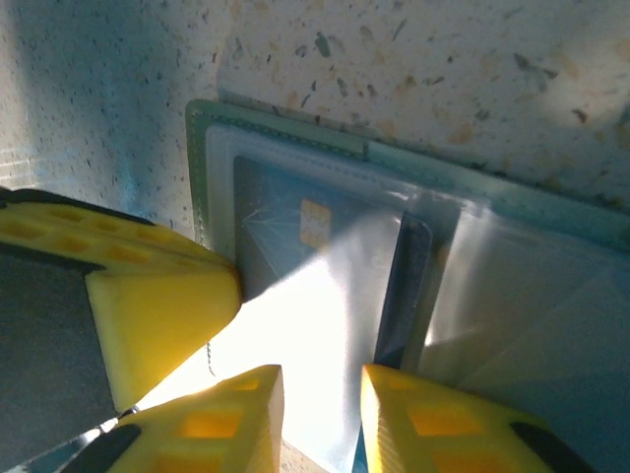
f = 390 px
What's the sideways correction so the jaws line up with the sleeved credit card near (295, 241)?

left 0.7 cm

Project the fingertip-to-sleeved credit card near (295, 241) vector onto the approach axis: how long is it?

1.7 cm

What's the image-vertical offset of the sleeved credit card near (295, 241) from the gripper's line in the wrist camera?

up 3.0 cm

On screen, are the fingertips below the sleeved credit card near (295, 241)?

yes

